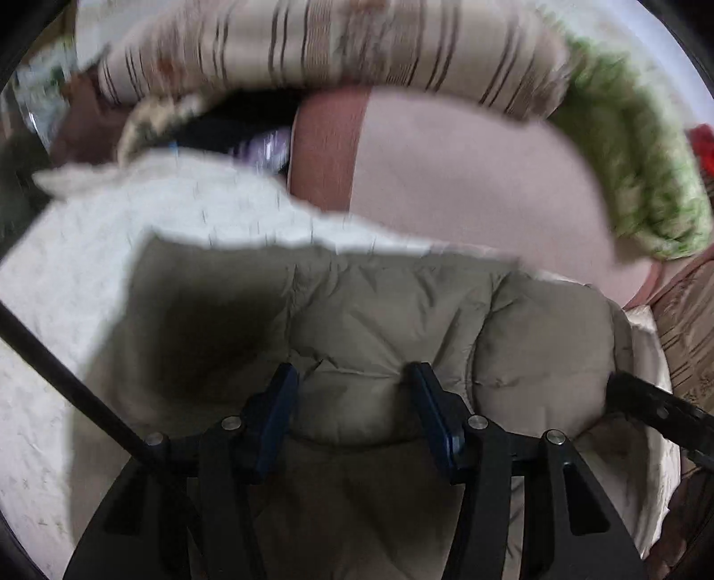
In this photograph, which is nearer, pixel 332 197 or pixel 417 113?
pixel 417 113

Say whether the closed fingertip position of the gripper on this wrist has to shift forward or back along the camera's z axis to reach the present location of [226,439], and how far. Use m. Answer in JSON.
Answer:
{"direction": "back", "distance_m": 0.069}

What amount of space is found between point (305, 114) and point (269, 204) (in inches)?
5.41

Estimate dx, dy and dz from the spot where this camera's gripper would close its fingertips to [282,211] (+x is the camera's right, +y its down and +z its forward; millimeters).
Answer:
(-94, -147, 205)

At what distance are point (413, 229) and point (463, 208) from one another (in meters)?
0.075

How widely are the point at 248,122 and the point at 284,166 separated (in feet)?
0.331

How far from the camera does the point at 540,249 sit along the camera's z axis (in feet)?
1.110

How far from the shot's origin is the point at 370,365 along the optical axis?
117mm

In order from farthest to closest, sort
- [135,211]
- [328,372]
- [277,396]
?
[135,211] > [328,372] > [277,396]

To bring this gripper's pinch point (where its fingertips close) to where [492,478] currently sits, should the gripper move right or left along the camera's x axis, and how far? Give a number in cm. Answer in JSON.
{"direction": "right", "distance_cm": 3.3}

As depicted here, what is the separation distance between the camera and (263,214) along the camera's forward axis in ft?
1.058

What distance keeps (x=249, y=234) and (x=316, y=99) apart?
0.206 metres

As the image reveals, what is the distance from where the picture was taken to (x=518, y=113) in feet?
0.844

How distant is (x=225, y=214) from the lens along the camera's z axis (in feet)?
1.005

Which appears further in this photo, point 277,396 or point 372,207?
point 372,207

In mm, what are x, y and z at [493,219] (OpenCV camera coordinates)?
(186, -106, 327)

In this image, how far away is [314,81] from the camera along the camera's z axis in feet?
0.874

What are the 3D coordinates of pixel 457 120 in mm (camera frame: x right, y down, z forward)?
(128, -225, 275)

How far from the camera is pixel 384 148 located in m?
0.297

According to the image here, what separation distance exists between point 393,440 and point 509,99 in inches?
15.16

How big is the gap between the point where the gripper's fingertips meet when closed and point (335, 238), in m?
0.221

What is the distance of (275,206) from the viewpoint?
33.9 centimetres

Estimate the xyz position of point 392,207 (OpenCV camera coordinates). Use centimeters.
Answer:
(4.8, -11.9, 34.2)

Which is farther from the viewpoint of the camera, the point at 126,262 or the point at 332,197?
the point at 332,197

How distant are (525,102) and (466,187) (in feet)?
0.506

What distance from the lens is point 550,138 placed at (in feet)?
0.917

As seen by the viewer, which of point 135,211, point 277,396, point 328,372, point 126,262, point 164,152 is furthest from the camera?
point 164,152
